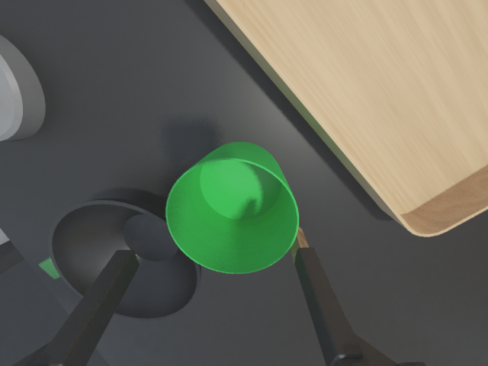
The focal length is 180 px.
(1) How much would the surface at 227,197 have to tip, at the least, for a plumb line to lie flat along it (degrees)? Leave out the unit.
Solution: 90
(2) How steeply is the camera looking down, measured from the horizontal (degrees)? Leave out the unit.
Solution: 69
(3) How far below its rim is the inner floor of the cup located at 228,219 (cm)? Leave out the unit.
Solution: 6.6
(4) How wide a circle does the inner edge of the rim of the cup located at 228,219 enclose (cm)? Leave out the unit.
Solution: 8.0
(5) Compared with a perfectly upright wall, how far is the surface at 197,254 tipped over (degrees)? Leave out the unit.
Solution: 0
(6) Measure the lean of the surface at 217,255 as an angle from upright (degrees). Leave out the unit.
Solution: 0
